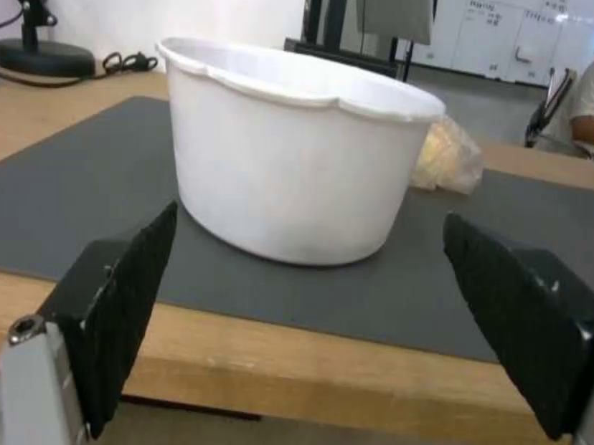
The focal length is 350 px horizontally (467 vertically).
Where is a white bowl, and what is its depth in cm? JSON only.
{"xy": [298, 146], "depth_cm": 20.7}
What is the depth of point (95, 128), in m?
0.405
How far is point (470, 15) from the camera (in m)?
2.621
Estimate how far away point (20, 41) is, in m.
0.594
